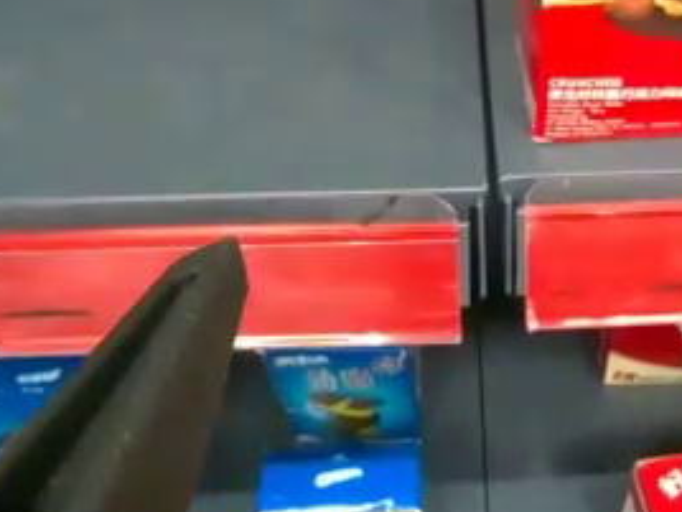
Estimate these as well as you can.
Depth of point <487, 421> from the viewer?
about 25 inches
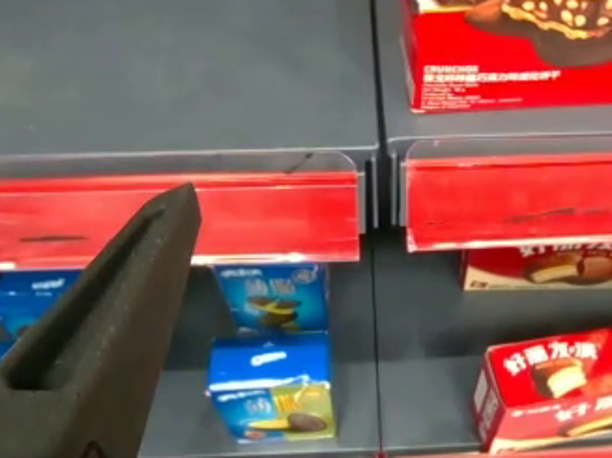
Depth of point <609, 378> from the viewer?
about 18 inches
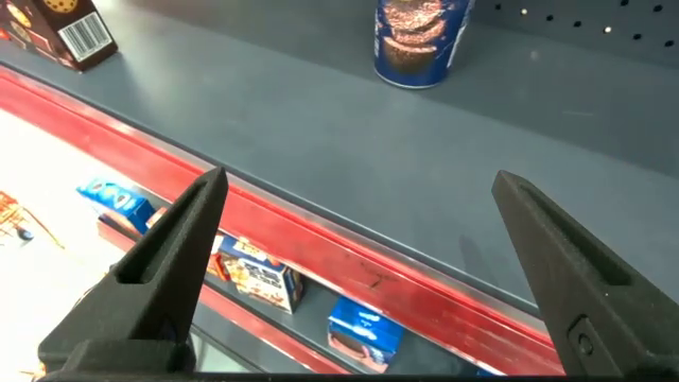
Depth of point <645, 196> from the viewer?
about 8 inches
